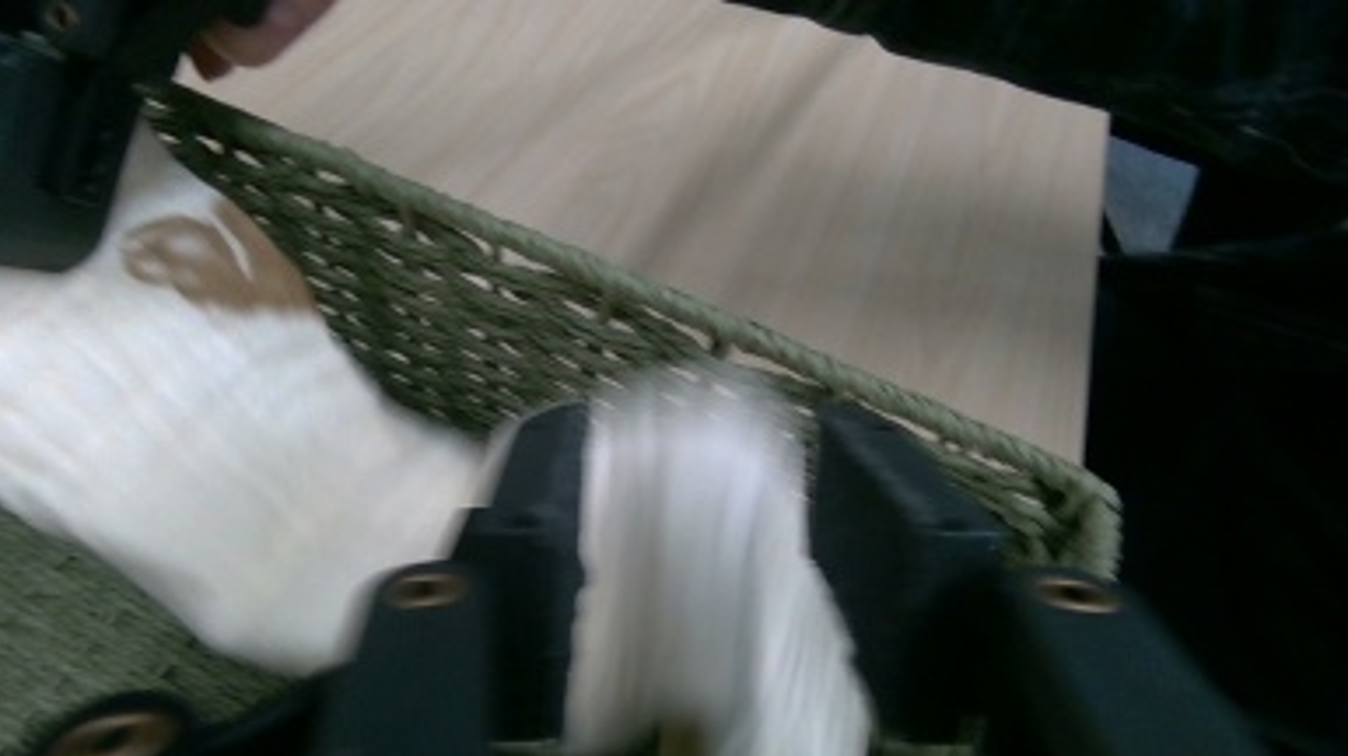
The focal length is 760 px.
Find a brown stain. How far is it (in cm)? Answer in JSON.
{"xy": [176, 250], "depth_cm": 16.2}
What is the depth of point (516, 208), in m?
0.350
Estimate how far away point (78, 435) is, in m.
0.144
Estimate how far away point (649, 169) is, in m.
0.380
